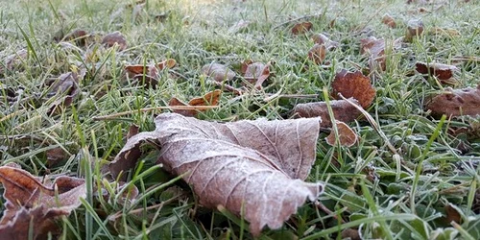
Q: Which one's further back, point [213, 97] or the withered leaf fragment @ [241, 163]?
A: It's point [213, 97].
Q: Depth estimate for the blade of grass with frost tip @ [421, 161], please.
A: 0.285 m from the camera.
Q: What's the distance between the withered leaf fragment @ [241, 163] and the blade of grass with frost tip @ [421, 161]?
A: Somewhere around 0.072 m.
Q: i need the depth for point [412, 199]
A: It's about 0.273 m away.
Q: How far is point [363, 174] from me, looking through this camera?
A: It's roughly 0.298 m from the lens.
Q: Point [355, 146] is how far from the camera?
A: Point [355, 146] sits about 0.325 m away.
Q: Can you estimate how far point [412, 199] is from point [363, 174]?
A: That's roughly 0.030 m.
